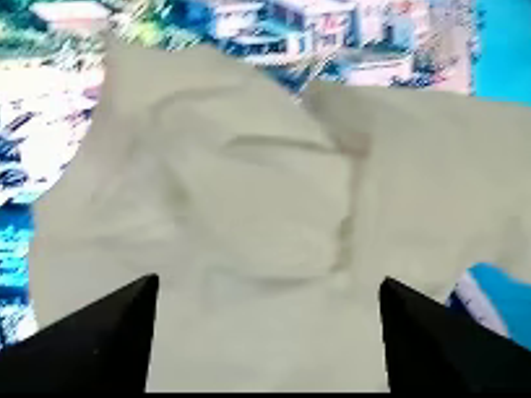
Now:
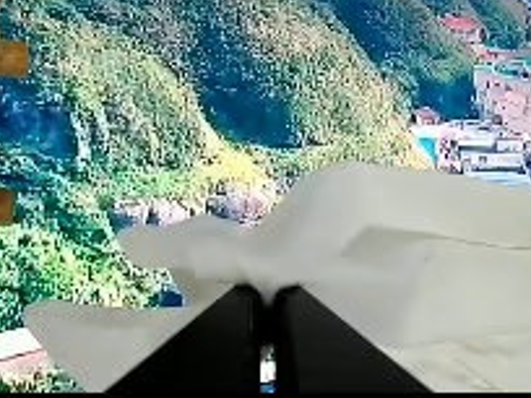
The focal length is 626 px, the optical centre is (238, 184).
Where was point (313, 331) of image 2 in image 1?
on the gripper
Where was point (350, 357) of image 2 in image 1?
on the gripper
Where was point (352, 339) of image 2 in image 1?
on the gripper
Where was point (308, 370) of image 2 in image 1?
on the gripper
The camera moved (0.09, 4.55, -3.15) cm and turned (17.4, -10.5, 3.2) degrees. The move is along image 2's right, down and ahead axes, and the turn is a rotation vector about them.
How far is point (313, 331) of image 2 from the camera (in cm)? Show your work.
Same point in image 1: it moves with the camera, so can't triangulate
Depth ≈ 12.6 cm
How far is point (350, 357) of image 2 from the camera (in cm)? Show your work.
Same point in image 1: it moves with the camera, so can't triangulate
Depth ≈ 11.6 cm
